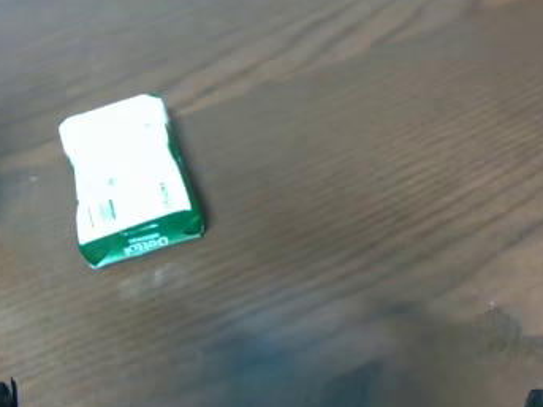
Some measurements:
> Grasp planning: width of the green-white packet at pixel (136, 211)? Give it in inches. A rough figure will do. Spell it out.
two inches
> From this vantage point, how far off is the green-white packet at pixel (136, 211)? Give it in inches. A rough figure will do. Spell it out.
nine inches
